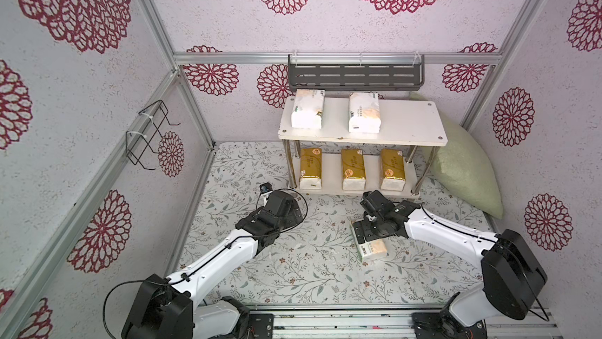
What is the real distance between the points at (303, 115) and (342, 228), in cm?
44.7
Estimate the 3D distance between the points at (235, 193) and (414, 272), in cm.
72.3
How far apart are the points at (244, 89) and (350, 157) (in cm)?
51.5
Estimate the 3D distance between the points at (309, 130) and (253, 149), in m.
0.520
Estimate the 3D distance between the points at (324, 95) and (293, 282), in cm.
60.9
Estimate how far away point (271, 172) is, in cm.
112.7
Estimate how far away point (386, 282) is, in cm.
84.0
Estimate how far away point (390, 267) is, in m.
0.871
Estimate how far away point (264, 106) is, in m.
1.134
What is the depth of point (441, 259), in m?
0.889
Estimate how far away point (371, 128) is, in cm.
76.0
